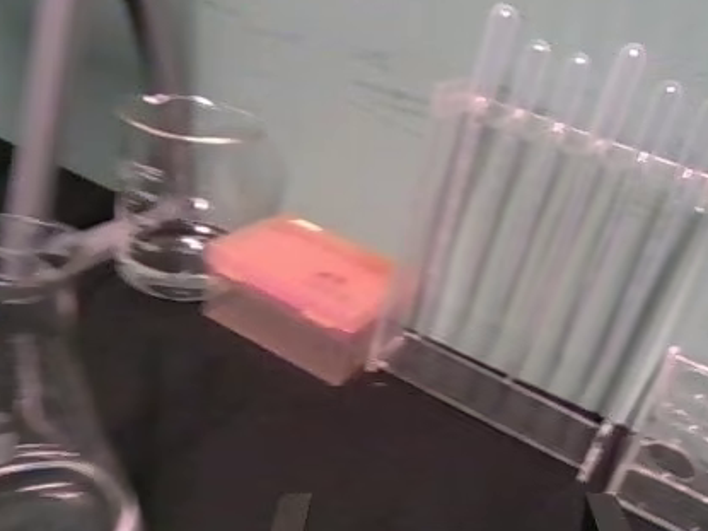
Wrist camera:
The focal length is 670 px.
Prompt: Depth reading at point column 135, row 357 (centimeters)?
Response: Somewhere near 40.8 cm.

Prompt: How far apart are point column 203, row 499 and point column 217, row 436 in real space, point to point (centimeters)?
Response: About 4.4 cm, straight-line.

Prompt: Point column 60, row 219 vs point column 203, row 499: is the first one farther from the camera? (yes/no)
Response: Yes.

Prompt: What is the distance between the camera and point column 217, row 436 (centimeters)?
Response: Approximately 36.1 cm.

